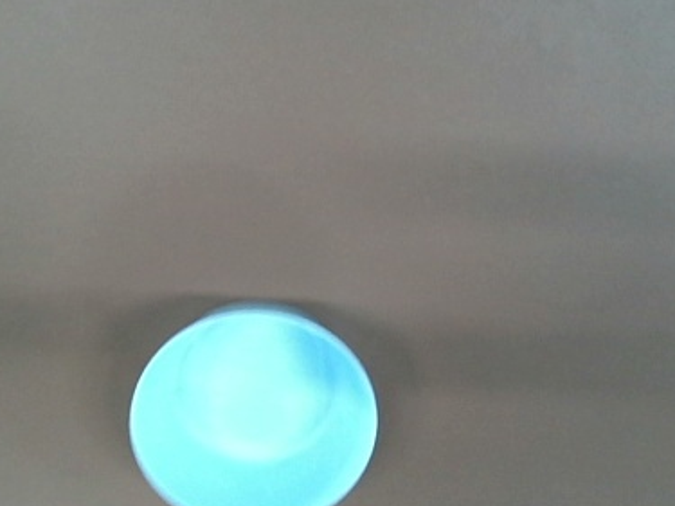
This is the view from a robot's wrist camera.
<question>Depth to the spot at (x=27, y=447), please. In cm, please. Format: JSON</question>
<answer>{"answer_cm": 37.2}</answer>
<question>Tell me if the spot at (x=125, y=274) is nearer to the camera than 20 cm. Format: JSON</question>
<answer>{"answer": false}</answer>
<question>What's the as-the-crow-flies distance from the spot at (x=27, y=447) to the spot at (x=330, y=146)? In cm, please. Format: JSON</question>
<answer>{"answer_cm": 23.4}</answer>
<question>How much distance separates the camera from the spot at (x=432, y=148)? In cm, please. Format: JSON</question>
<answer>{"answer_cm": 34.5}</answer>
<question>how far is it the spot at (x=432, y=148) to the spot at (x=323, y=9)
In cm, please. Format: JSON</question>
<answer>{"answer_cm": 8.3}</answer>
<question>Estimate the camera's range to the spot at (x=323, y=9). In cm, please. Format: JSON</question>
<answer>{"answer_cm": 32.2}</answer>
